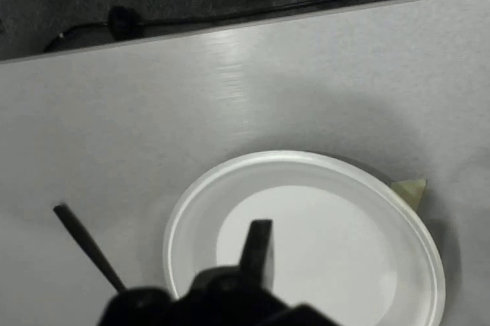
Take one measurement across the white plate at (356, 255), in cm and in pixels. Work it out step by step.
Real span ≈ 21.5 cm
Edges: (176, 206), (444, 273)
Span in the image = sqrt((444 - 176)^2 + (273 - 206)^2) = 276 px
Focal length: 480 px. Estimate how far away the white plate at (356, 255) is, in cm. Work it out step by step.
Distance from the camera = focal length * real span / span in the image = 480 * 21.5 / 276 = 37.4 cm
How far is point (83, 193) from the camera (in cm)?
41.8
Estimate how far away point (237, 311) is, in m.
0.10
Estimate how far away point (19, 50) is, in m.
1.21
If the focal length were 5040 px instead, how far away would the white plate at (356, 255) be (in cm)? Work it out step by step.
Distance from the camera = focal length * real span / span in the image = 5040 * 21.5 / 276 = 392.6 cm
